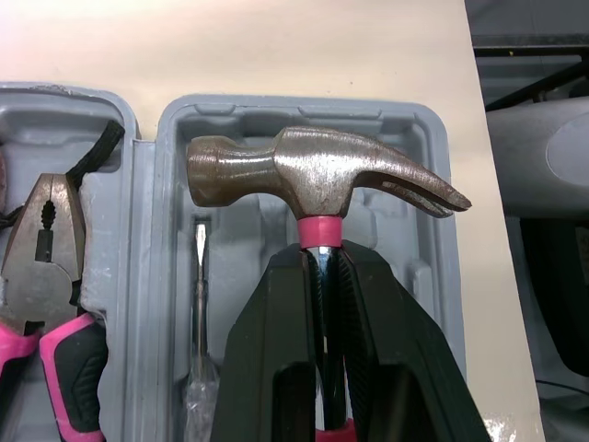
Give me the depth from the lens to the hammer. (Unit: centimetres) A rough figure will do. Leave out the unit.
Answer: 9
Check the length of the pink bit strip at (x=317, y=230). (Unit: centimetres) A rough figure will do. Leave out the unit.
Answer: 1
